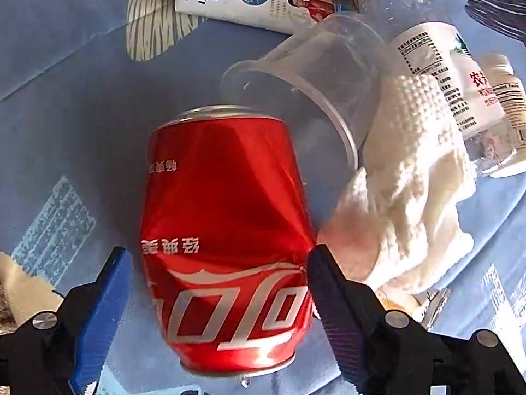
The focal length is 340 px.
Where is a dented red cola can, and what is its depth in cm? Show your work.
Location: (224, 238)
Edge pixels: (140, 241), (314, 241)
Apparent size = 314 - 140 = 174 px
Actual size ~ 7.4 cm
Depth = focal length * actual size / apparent size = 340 * 7.4 / 174 = 14.5 cm
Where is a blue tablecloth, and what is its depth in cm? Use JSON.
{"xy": [54, 83], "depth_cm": 20.7}
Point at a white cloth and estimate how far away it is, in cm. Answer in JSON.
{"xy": [409, 183], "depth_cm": 12.5}
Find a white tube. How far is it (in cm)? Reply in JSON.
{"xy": [250, 2], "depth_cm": 19.4}
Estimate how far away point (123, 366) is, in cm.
16.6
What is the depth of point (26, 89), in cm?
20.7
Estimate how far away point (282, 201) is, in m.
0.133
